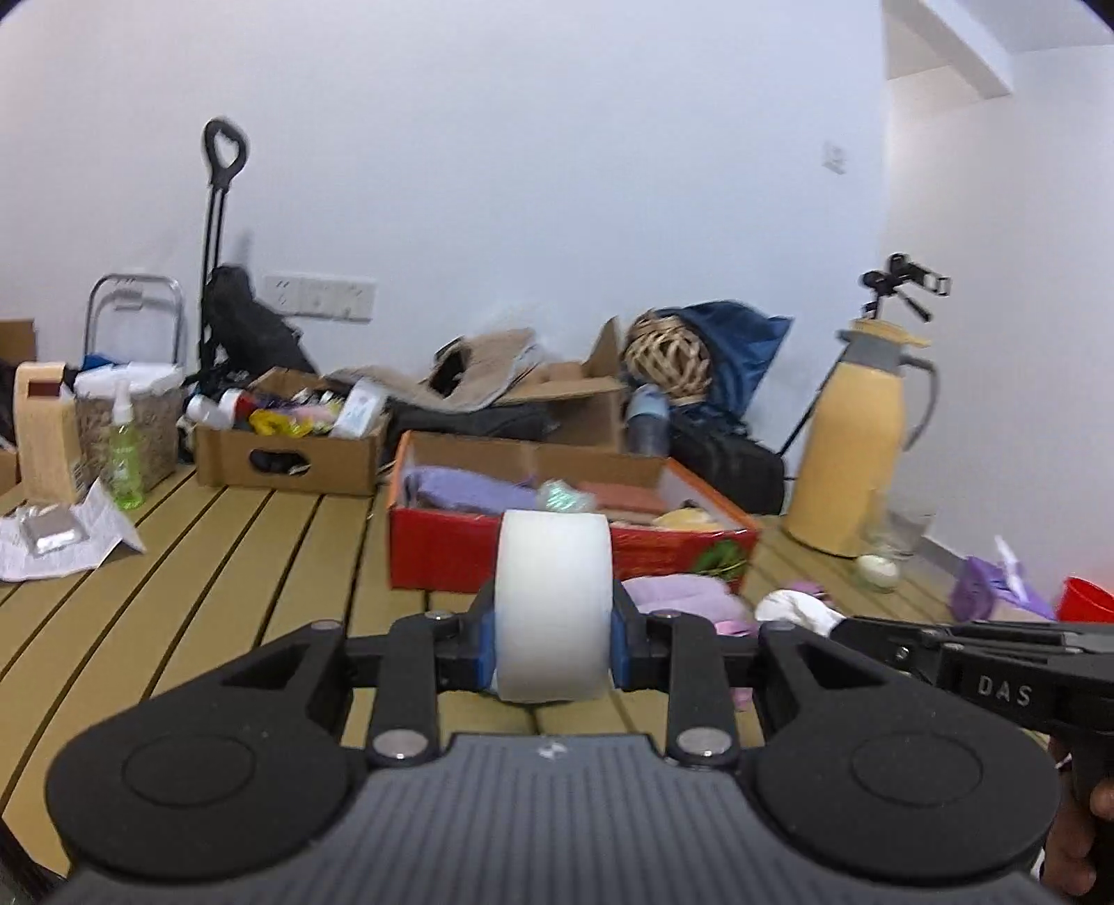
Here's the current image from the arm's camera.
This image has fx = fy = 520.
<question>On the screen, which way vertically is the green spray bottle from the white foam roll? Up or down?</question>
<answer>up</answer>
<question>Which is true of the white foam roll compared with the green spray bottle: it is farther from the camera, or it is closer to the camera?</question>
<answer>closer</answer>
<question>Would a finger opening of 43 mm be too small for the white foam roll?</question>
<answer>no</answer>
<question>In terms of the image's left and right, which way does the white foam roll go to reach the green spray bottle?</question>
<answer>left</answer>
